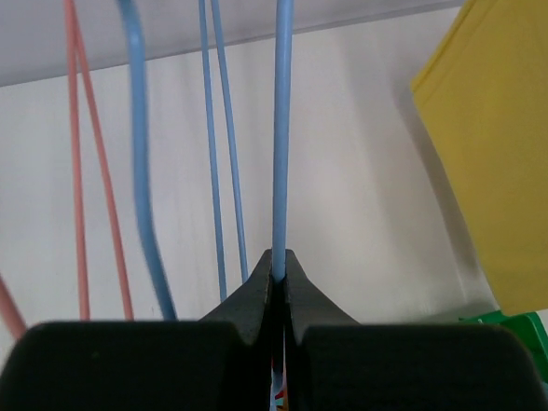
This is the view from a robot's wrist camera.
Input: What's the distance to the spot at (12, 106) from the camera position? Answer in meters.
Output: Maybe 0.568 meters.
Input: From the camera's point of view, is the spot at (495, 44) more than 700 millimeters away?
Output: no
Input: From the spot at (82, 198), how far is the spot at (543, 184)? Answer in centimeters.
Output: About 54.1 centimeters, straight-line.
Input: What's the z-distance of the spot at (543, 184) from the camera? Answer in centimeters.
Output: Its depth is about 28.0 centimeters.
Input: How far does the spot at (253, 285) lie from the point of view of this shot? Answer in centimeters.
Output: About 10.3 centimeters.
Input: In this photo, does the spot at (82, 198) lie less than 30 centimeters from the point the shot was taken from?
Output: no
